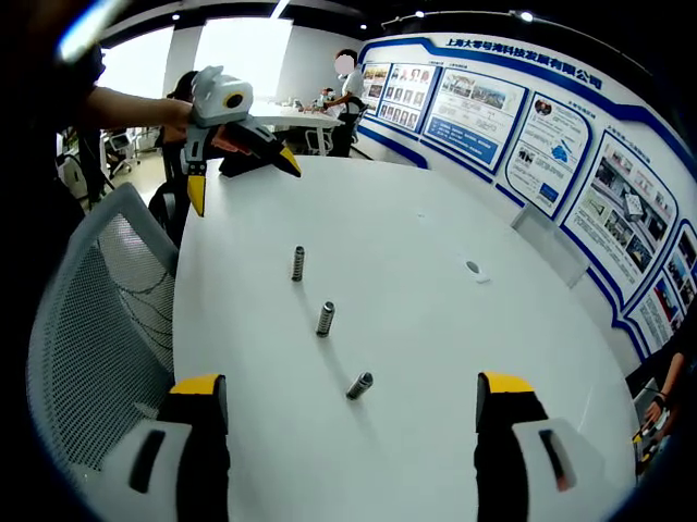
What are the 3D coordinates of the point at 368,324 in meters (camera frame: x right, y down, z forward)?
(0.022, 0.079, 0.315)

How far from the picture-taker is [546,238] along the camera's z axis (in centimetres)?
74.3

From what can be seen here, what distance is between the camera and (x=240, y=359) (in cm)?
23.0

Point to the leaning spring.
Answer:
(359, 385)

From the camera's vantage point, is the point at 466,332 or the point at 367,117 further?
the point at 367,117

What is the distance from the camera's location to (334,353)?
0.882 ft

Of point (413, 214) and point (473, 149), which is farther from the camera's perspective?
point (473, 149)

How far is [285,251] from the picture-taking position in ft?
1.259

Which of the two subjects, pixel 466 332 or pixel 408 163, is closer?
pixel 466 332

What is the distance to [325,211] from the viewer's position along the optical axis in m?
0.513

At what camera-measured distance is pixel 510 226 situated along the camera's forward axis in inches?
34.29

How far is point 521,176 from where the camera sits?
5.187ft

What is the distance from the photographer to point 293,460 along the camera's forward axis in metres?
0.163

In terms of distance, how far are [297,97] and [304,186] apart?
165.95 inches

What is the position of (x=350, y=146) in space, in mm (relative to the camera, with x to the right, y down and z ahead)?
(-32, -1452, 2454)

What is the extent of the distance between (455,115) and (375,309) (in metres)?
2.718

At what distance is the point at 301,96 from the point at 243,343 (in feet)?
15.400

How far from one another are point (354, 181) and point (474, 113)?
2.186 m
